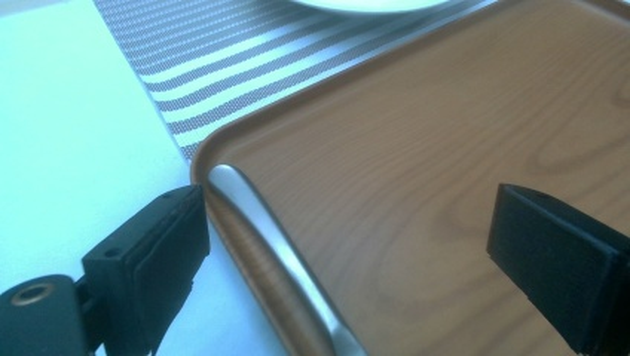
Euclidean pixel (382, 98)–pixel (49, 272) (centimeters):
21.0
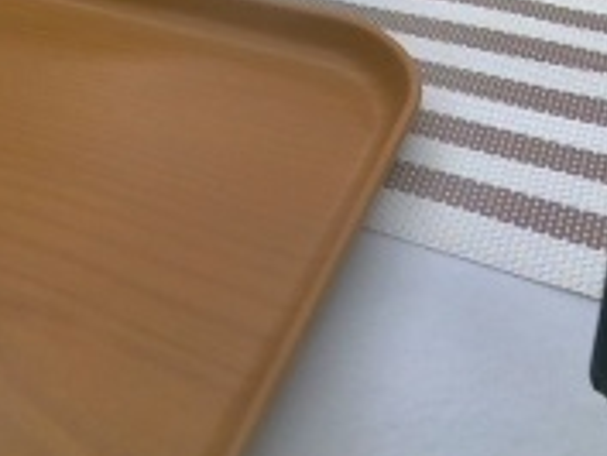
Euclidean pixel (286, 97)–pixel (200, 313) (centimeters):
7.5
